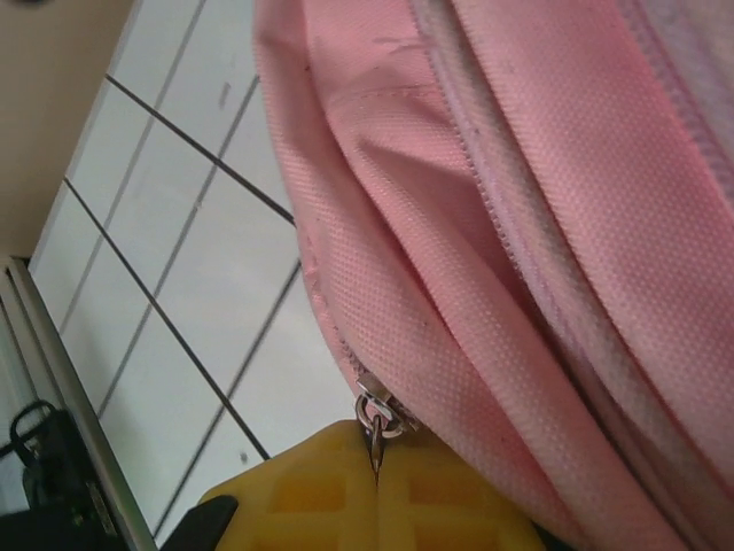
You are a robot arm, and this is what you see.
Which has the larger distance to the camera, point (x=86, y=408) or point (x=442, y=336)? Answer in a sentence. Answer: Seen from the camera, of point (x=86, y=408) and point (x=442, y=336) the further one is point (x=86, y=408).
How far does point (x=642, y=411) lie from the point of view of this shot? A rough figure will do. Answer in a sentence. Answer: The distance between the camera and point (x=642, y=411) comes out to 61 mm.
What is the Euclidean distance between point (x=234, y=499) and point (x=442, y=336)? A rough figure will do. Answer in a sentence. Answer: The distance separating point (x=234, y=499) and point (x=442, y=336) is roughly 37 mm.
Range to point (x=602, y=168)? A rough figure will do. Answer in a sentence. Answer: The camera is separated from point (x=602, y=168) by 65 mm.
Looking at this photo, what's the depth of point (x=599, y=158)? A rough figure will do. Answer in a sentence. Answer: From the lens, point (x=599, y=158) is about 65 mm away.
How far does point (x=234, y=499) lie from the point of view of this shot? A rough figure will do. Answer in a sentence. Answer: Seen from the camera, point (x=234, y=499) lies at a depth of 62 mm.
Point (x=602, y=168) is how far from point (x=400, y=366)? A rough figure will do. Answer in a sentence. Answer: Measured in 3D, the distance from point (x=400, y=366) to point (x=602, y=168) is 42 mm.
